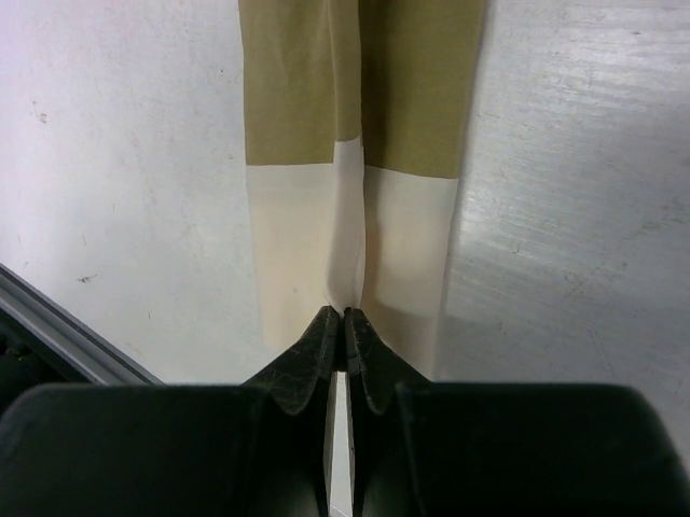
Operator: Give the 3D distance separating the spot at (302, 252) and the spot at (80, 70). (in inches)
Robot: 6.8 inches.
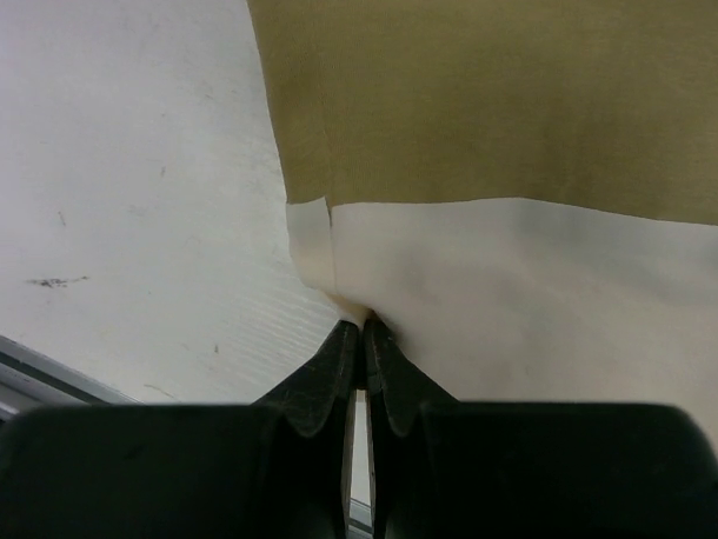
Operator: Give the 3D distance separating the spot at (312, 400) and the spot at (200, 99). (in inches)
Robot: 4.0 inches.
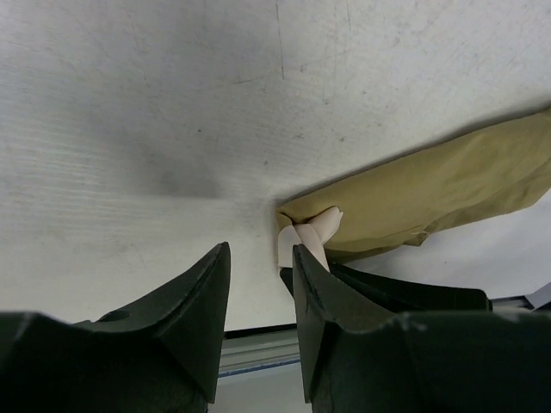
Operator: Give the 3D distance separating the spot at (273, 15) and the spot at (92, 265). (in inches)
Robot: 5.8 inches.
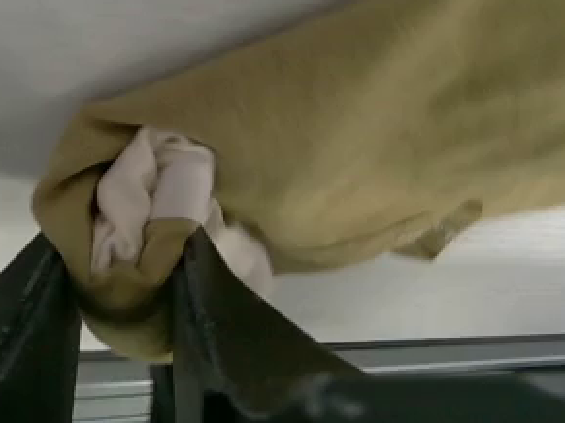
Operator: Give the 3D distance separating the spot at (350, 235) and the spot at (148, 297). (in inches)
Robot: 2.3 inches.
